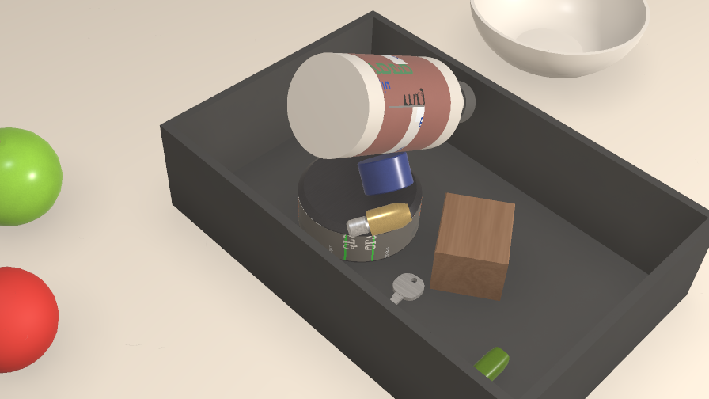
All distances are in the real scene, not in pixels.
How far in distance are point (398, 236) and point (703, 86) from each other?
33.4 cm

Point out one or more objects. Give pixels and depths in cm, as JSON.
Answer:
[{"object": "plug", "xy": [381, 220], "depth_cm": 57.4}, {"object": "key", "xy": [407, 287], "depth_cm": 59.6}, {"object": "bottle", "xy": [375, 104], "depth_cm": 52.0}, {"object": "block", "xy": [472, 246], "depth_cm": 57.7}]

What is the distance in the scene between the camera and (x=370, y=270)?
0.61m

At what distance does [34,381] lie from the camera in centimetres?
54.4

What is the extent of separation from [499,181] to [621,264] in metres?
0.11

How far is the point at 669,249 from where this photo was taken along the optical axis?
1.937 ft

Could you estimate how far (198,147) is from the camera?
0.58 metres

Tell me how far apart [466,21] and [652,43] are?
0.17m

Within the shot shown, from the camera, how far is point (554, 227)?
643 millimetres

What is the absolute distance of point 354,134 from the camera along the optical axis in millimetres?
523

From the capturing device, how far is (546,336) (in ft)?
1.89

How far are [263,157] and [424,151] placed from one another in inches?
4.82

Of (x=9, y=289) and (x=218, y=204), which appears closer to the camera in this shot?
(x=9, y=289)

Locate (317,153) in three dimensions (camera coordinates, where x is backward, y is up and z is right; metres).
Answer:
(-0.541, 0.028, -0.022)

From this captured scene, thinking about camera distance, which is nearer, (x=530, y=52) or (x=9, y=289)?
(x=9, y=289)

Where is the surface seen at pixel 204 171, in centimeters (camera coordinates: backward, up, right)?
(-58.2, 1.8, -9.6)

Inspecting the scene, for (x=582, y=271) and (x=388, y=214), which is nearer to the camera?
(x=388, y=214)

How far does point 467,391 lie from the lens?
478 mm
